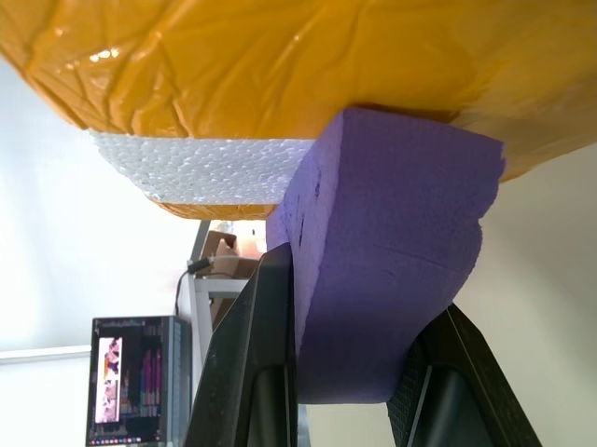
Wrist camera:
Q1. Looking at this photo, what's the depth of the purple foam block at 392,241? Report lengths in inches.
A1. Roughly 2.3 inches

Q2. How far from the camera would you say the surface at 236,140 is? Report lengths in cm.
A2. Roughly 6.8 centimetres

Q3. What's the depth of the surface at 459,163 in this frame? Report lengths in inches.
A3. Roughly 2.2 inches

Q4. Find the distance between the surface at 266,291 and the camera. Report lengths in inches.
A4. Roughly 2.8 inches

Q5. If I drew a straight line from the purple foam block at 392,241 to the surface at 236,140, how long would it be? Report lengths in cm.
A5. Roughly 3.4 centimetres

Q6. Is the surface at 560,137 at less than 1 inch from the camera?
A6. No

